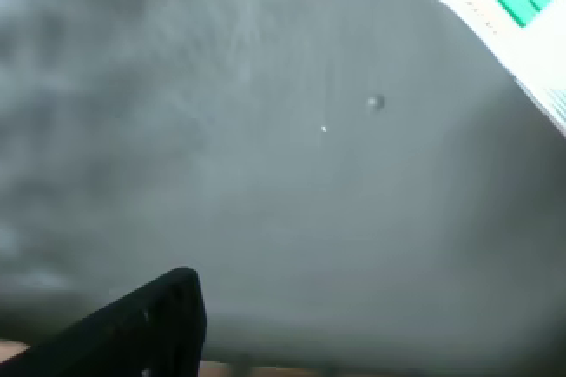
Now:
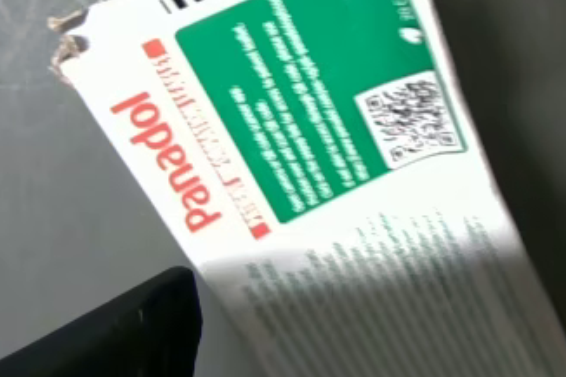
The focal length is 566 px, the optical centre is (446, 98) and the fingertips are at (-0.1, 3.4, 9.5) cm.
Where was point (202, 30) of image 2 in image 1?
out of view
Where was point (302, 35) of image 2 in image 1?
out of view
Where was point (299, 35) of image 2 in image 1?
out of view
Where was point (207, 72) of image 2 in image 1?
out of view
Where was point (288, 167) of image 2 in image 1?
[518, 6]
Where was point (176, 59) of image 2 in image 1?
out of view
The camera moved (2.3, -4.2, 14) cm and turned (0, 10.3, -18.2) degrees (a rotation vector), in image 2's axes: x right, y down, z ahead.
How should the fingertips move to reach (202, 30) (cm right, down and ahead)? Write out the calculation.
Match in image 1: out of view, so can't triangulate
Depth by eye ≈ 7.8 cm
Right of the camera = (x - centre x) * depth / focal length = (202 - 446) * 7.8 / 566 = -3.4 cm
Down from the camera = (y - centre y) * depth / focal length = (30 - 98) * 7.8 / 566 = -0.9 cm
From the fingertips = (right, down, depth) - fingertips = (-3.4, -0.9, 7.8) - (-0.1, 3.4, 9.5) = (-3.3, -4.3, -1.7) cm
Would the fingertips close on that exact spot? no
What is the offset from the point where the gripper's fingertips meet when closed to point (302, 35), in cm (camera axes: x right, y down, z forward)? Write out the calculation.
Match in image 1: out of view, so can't triangulate
Depth by eye ≈ 8.1 cm
Right of the camera = (x - centre x) * depth / focal length = (302 - 446) * 8.1 / 566 = -2.1 cm
Down from the camera = (y - centre y) * depth / focal length = (35 - 98) * 8.1 / 566 = -0.9 cm
From the fingertips = (right, down, depth) - fingertips = (-2.1, -0.9, 8.1) - (-0.1, 3.4, 9.5) = (-2.0, -4.3, -1.4) cm
Would the fingertips close on that exact spot? no
